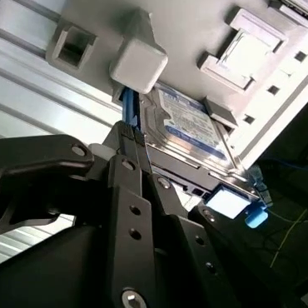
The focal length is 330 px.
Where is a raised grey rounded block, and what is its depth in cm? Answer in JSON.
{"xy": [139, 61], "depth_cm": 20.2}
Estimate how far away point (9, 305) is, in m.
0.061
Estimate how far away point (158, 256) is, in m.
0.095
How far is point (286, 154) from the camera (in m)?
1.309
